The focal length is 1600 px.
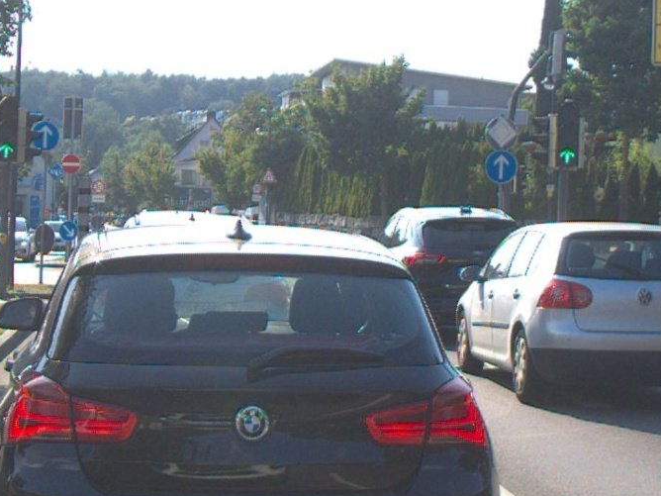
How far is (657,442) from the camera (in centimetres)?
1119

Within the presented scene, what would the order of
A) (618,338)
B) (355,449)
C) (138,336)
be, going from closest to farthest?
(355,449) < (138,336) < (618,338)

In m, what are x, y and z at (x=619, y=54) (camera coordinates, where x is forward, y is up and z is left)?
(53.86, 6.10, -9.52)

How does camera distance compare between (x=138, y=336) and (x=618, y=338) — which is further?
(x=618, y=338)

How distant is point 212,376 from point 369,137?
5753 centimetres

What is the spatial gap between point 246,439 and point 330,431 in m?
0.25

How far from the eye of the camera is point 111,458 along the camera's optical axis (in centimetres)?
488

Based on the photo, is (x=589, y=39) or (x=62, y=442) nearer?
(x=62, y=442)

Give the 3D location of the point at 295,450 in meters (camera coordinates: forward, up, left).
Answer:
(4.88, -0.59, 0.11)

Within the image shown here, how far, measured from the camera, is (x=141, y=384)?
4844 mm

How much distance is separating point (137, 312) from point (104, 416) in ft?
4.13

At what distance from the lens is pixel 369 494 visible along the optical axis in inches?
191

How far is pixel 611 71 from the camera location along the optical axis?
54145 millimetres

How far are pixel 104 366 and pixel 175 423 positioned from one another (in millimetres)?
291

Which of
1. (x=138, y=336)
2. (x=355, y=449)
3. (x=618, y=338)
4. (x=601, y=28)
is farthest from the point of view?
(x=601, y=28)

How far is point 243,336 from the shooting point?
5276mm

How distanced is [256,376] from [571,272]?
849cm

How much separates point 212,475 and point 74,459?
43cm

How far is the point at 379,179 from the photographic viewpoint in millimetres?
66227

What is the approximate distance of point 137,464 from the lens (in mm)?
4875

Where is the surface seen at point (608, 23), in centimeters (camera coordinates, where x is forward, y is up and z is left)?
(5419, 715, -919)

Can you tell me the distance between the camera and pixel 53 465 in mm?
4803

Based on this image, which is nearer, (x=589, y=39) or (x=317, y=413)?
(x=317, y=413)
